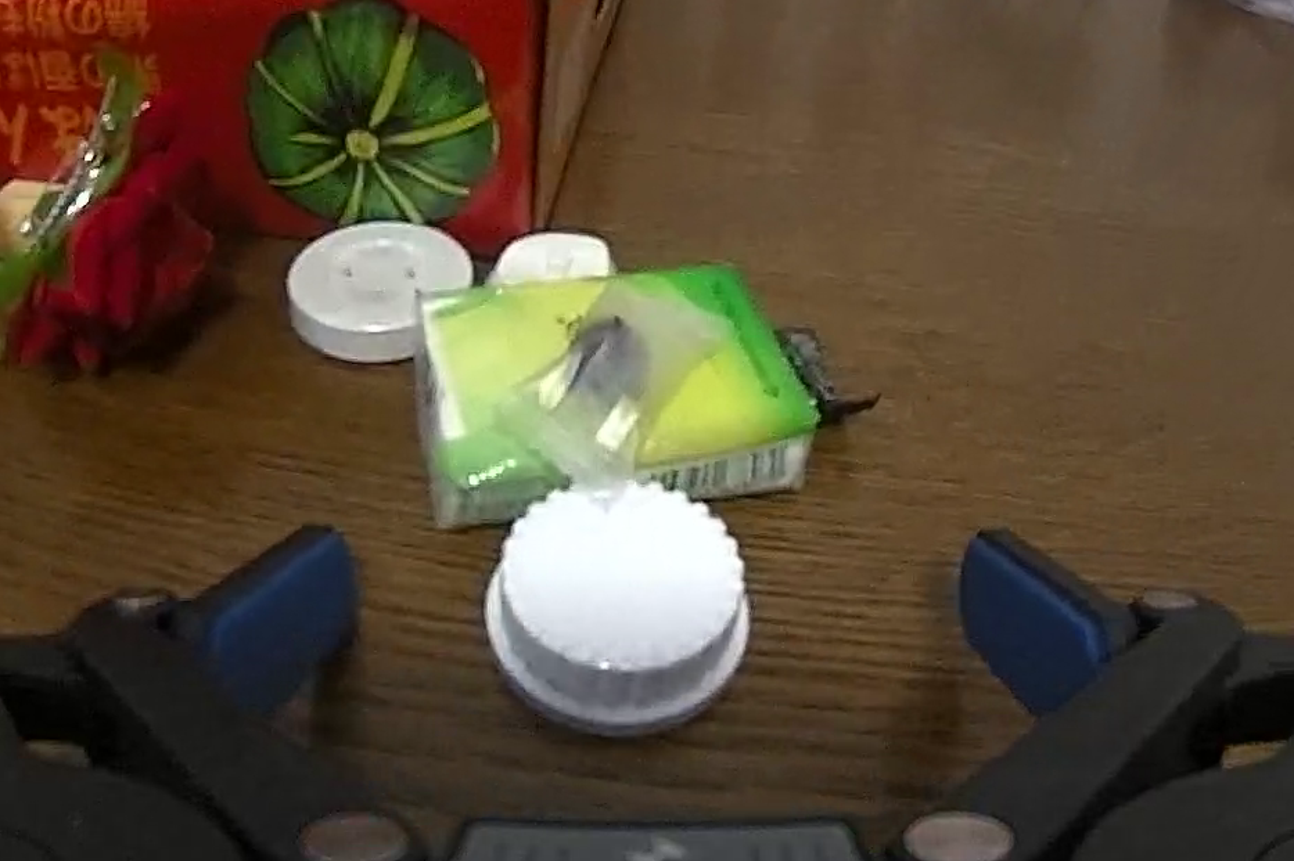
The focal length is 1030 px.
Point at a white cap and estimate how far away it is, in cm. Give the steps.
Location: (614, 593)
Edges: (486, 620), (746, 601)
Size in the image = √((746 − 486)² + (620 − 601)²) = 261 px
Physical size ≈ 3.9 cm
Depth = focal length × physical size ÷ size in the image = 1030 × 3.9 ÷ 261 = 15.4 cm
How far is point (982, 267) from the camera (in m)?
0.26
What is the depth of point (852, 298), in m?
0.24
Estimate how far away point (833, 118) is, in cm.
32.1
